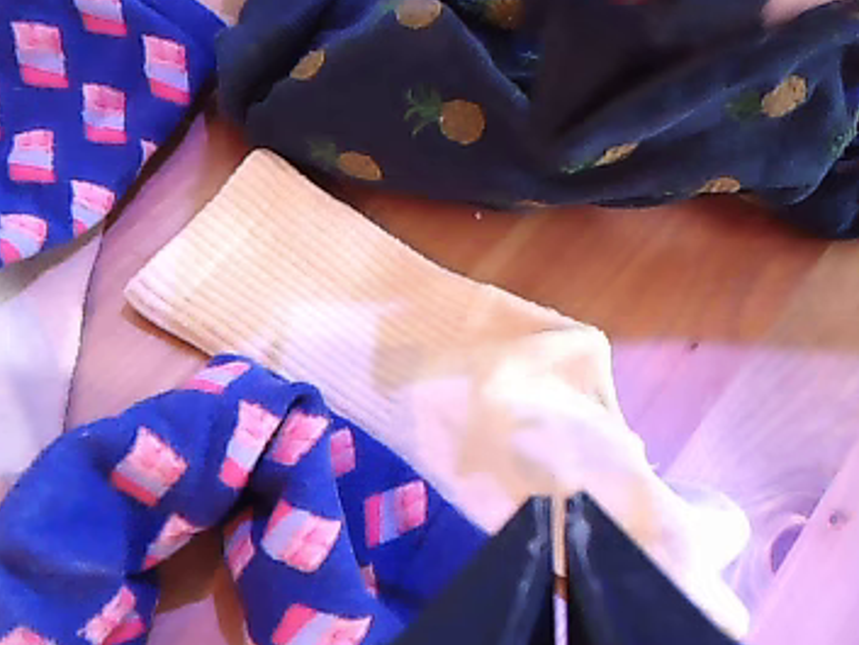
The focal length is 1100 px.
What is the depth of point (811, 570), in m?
0.34
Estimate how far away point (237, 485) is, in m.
0.28
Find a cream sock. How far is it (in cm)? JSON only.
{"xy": [483, 385], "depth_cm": 34.3}
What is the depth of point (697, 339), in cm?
37.6
